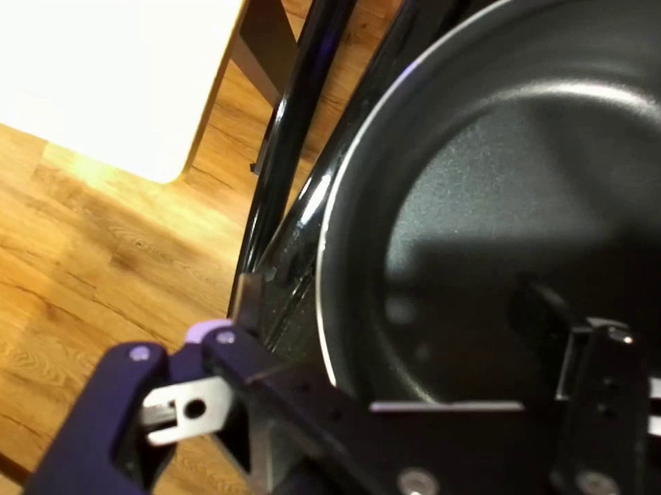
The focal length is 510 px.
[request] I need to know which is nearer the camera, the point at (41, 391) or the point at (432, 192).
[reply] point at (432, 192)
[request] the camera and the point at (272, 50) less than 1 m apart? (yes/no)
[reply] yes
[request] what is distance of the point at (586, 331) to the camera
Answer in metres. Leave out the unit.
[reply] 0.131
[request] The point at (281, 304) is how far from the camera? Answer in metres. Leave out the unit.
[reply] 0.256
[request] distance from the point at (272, 50) to the point at (595, 365)? Answer in metres. Leave out the unit.
[reply] 0.612
[request] what's the real distance the point at (586, 331) to the point at (639, 354)
Answer in metres. Leave out the unit.
[reply] 0.014
[request] What's the depth to the point at (595, 365)? Answer in metres. Leave out the unit.
[reply] 0.107
